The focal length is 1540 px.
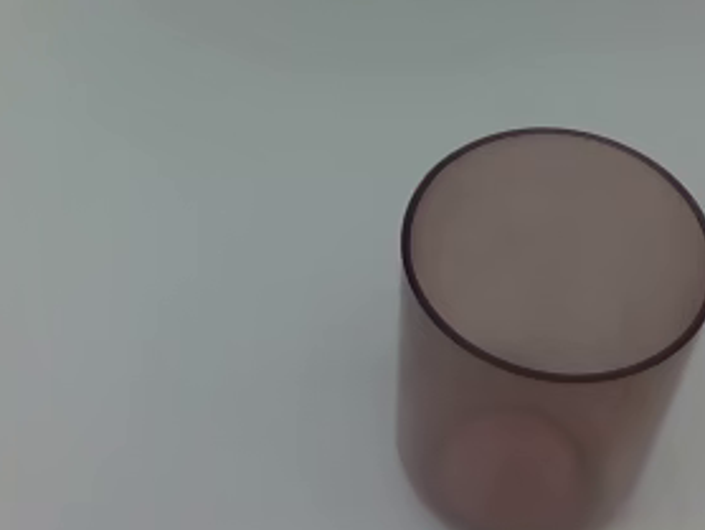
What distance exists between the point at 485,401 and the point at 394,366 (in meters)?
0.092

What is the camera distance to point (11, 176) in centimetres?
46.5

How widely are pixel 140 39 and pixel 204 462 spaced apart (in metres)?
0.156

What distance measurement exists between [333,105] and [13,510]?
162 millimetres

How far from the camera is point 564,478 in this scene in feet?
1.186

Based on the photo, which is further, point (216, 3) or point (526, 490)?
point (216, 3)

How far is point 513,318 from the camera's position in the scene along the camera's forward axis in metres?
0.400

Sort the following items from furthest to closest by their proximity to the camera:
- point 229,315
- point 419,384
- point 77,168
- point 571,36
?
point 571,36
point 77,168
point 229,315
point 419,384

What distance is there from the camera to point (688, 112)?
489mm

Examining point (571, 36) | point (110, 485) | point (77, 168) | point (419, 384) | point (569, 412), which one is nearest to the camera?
point (569, 412)

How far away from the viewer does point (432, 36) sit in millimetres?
504

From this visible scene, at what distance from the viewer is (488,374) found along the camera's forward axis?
32.9cm

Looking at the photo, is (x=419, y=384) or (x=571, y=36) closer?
(x=419, y=384)

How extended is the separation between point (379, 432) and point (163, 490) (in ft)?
0.195

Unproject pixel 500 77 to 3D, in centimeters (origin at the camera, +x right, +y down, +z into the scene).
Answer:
(4.8, -6.0, 49.5)

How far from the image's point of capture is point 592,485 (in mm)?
369

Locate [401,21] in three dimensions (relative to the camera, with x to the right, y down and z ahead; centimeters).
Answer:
(1.7, -8.1, 50.8)

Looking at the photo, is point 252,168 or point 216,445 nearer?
point 216,445

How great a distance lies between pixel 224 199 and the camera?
1.519 ft

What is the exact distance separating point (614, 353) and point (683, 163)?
0.357ft

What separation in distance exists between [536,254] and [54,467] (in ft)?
0.452

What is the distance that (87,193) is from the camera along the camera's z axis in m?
0.462

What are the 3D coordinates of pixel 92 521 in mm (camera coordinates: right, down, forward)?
(-67, 65, 402)
